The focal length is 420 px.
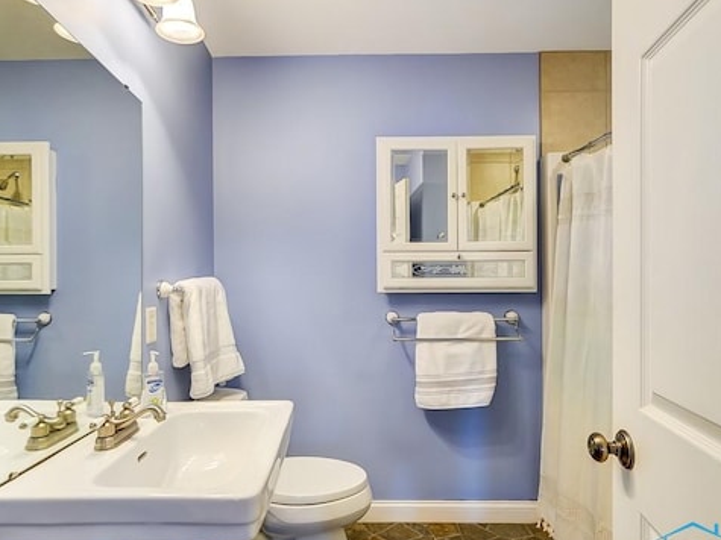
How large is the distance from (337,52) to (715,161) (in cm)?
186

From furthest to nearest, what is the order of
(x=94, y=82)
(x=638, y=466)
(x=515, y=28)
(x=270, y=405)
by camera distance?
(x=515, y=28) → (x=270, y=405) → (x=94, y=82) → (x=638, y=466)

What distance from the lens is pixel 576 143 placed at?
2093 millimetres

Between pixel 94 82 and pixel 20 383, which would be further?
pixel 94 82

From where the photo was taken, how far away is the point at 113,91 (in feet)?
3.90

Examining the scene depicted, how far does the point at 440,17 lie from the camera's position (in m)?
1.80

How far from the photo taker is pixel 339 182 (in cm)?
209

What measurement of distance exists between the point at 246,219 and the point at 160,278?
26.2 inches

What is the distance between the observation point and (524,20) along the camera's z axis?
1.85m

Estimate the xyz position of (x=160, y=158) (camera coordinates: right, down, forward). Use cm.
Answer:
(-75, -42, 151)

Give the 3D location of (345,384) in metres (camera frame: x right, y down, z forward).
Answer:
(-0.08, 0.58, 2.09)

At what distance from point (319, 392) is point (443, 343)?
664 mm

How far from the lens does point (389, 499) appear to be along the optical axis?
208 centimetres

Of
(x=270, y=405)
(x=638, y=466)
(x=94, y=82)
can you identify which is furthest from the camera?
(x=270, y=405)

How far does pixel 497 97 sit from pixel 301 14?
40.1 inches

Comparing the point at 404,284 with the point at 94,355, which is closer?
the point at 94,355

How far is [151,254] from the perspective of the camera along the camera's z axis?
1.42 metres

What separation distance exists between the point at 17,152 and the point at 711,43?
1200 mm

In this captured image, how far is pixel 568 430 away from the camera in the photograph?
5.78 feet

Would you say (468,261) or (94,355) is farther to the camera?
(468,261)

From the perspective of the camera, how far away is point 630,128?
0.78 meters

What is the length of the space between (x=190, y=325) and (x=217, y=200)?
0.76 metres

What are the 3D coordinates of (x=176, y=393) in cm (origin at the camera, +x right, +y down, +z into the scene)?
(-74, 50, 163)
